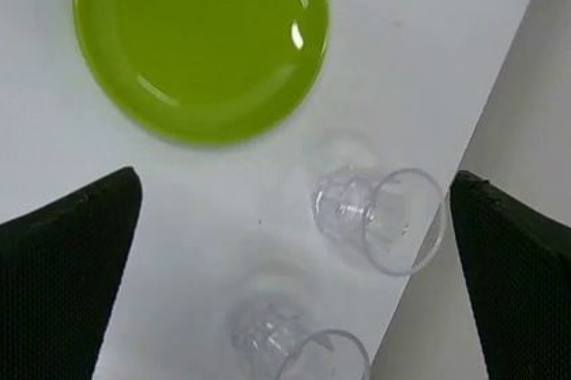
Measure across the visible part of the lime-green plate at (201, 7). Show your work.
Physical size ≈ 14.3 cm
Opposite edges: (74, 10), (327, 10)
Size in the image = 327 - 74 = 253 px
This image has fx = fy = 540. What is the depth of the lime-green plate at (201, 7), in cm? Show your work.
Distance from the camera = focal length * physical size / size in the image = 540 * 14.3 / 253 = 30.5 cm
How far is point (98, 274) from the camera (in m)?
0.120
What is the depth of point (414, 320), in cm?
40.0
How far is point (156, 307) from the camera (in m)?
0.302
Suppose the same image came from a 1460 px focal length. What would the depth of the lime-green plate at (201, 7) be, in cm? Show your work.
Distance from the camera = focal length * physical size / size in the image = 1460 * 14.3 / 253 = 82.5 cm
